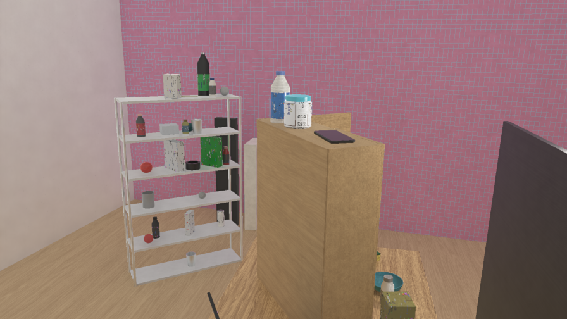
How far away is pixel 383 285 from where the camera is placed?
1.451 metres

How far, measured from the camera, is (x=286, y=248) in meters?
1.372

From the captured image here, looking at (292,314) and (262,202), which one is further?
(262,202)

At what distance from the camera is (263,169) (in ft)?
4.922

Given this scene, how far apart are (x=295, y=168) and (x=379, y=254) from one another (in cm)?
74.6

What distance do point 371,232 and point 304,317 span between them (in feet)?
1.126

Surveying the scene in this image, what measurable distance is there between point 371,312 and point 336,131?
542mm

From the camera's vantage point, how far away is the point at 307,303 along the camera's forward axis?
49.94 inches

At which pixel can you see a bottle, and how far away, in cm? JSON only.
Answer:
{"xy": [278, 97], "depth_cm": 141.6}

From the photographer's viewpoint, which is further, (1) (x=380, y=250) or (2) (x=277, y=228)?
(1) (x=380, y=250)

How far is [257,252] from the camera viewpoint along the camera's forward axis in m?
1.635

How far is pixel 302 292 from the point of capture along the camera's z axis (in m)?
1.294

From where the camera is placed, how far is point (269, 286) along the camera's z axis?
5.096 feet

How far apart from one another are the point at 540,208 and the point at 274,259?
2.808 feet

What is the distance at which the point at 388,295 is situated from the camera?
116.7 centimetres

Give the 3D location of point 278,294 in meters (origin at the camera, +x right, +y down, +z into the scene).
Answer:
(-0.018, 0.463, 1.480)

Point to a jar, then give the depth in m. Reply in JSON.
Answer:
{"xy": [297, 111], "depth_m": 1.319}

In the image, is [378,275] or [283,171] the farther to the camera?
[378,275]

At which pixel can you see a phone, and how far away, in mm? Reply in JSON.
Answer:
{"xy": [334, 137], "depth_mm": 1185}

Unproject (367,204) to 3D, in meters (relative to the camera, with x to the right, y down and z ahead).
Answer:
(0.226, 0.120, 1.164)
